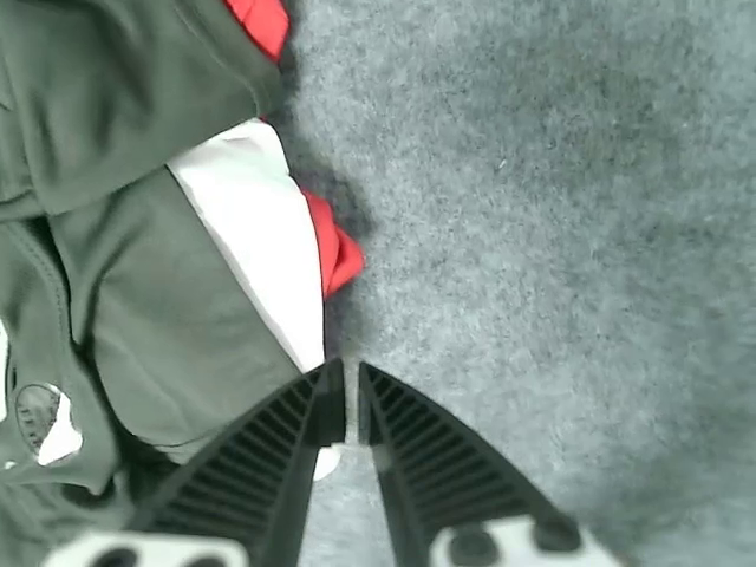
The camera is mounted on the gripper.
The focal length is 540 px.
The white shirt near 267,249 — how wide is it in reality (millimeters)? roughly 30 mm
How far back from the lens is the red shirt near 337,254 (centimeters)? The red shirt near 337,254 sits about 18.2 cm away.
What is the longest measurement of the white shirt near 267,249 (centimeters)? 6.7 cm, roughly.
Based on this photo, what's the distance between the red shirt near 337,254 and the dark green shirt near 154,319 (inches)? Best guess: 2.5 in.
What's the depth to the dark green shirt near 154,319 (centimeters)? It's 17.3 cm away.
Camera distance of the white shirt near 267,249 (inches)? About 6.8 in from the camera.
